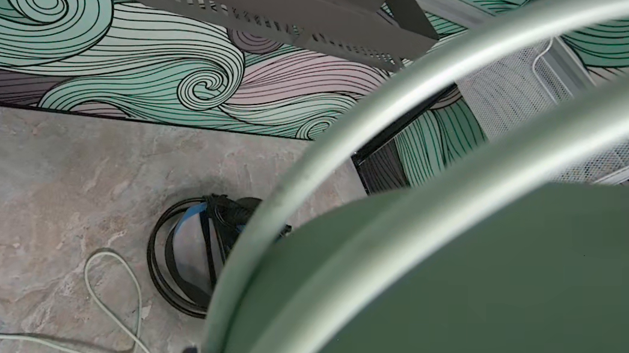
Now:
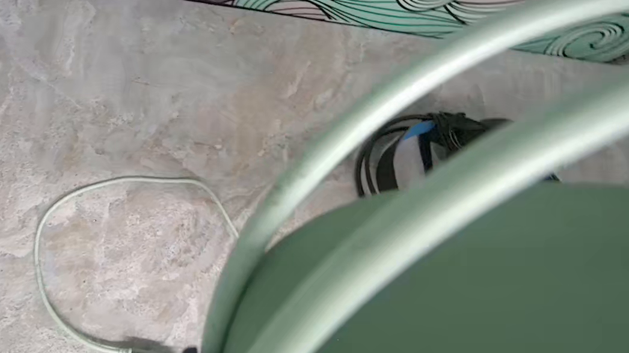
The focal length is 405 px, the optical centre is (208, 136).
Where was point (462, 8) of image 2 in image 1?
[230, 107]
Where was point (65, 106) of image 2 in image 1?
out of view
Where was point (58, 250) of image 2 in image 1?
out of view
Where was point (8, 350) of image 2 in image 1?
out of view
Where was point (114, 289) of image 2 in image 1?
out of view
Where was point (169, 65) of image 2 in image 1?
out of view
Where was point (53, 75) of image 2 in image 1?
out of view
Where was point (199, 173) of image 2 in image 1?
out of view
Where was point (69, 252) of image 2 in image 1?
out of view
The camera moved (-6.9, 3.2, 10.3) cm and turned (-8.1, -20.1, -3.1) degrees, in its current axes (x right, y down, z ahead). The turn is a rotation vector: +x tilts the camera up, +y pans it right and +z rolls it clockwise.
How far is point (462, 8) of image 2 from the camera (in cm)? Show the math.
In image 1: (230, 107)
Lens distortion: small, but non-square pixels can throw off triangulation
Depth ≈ 62.3 cm
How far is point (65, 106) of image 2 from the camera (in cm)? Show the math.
In image 1: out of view, so can't triangulate
Depth ≈ 48.2 cm
